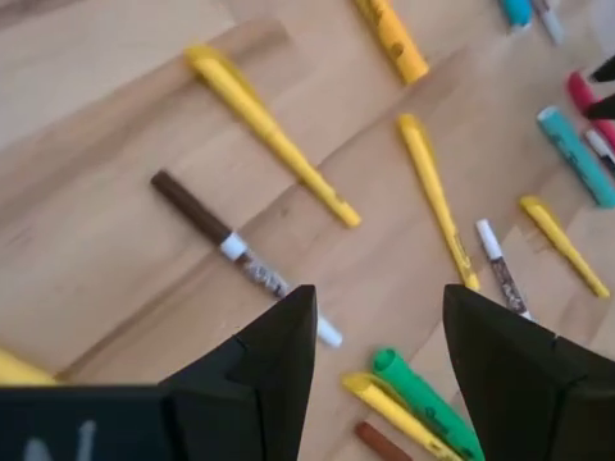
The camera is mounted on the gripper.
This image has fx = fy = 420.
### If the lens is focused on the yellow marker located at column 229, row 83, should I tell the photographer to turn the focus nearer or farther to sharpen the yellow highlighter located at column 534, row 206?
Farther.

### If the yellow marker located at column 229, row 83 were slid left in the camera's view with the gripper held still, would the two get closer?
No.

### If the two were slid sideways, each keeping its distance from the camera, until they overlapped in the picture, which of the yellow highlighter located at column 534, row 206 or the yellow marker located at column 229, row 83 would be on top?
The yellow marker.

